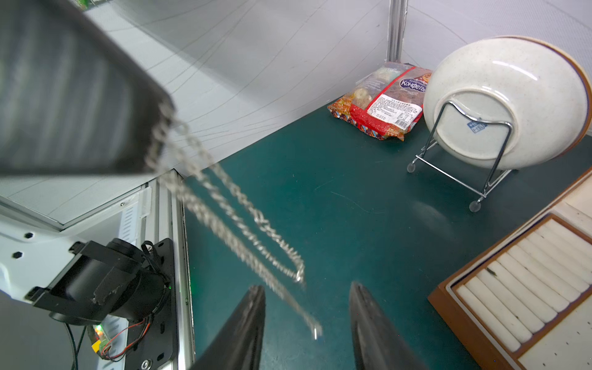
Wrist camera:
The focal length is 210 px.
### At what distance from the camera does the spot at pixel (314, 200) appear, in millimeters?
~414 mm

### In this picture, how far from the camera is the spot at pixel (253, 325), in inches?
~3.1 in

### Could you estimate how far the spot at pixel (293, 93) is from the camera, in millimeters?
~579 mm

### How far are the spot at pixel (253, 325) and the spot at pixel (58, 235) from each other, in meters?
~0.711 m

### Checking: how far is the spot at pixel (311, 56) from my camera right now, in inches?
~21.5 in

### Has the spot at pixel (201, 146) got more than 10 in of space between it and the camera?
Yep

